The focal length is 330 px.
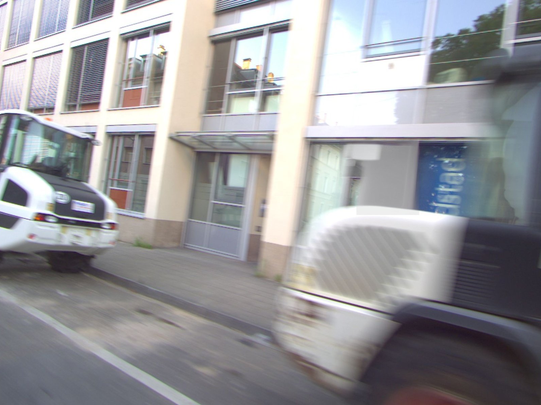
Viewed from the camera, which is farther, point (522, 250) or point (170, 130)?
point (170, 130)

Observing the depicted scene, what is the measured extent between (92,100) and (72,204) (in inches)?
339

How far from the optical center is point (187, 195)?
10.4 metres

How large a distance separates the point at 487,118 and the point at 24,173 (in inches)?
230

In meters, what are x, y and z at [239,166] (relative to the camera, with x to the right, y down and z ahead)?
(-0.88, -0.98, 9.61)

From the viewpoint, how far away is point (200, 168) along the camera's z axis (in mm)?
10747

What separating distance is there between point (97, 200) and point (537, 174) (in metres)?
5.73

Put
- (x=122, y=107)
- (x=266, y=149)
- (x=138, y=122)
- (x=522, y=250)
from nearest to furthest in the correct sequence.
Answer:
(x=522, y=250) → (x=266, y=149) → (x=138, y=122) → (x=122, y=107)

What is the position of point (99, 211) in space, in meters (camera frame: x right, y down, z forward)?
(-2.80, 0.15, 5.52)

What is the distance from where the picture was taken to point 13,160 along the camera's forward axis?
5.27 metres

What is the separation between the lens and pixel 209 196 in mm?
11223

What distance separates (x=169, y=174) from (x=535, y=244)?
923 centimetres

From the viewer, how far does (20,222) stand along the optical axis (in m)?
4.68

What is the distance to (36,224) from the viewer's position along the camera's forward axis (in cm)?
472

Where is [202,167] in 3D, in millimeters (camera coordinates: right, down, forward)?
(-2224, -1105, 10945)

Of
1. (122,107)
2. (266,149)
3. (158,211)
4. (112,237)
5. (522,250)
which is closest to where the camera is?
(522,250)

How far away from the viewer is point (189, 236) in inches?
409

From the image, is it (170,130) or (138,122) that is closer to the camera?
(170,130)

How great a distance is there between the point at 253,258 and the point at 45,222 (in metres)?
5.36

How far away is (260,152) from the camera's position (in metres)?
9.02

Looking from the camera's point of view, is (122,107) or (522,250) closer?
(522,250)

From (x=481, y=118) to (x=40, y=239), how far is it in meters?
5.40

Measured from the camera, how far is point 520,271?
165 cm
